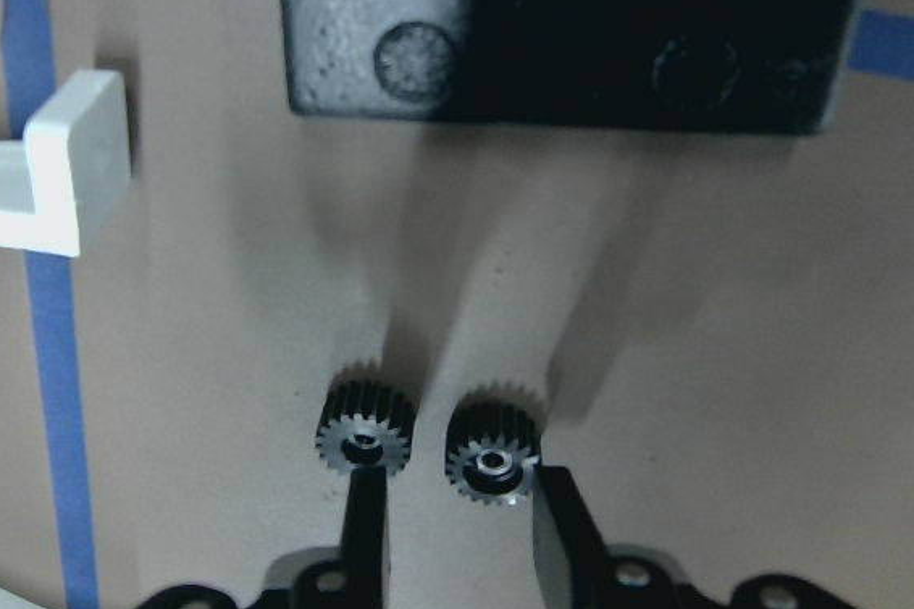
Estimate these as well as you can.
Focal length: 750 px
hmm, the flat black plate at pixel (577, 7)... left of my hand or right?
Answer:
Easy: right.
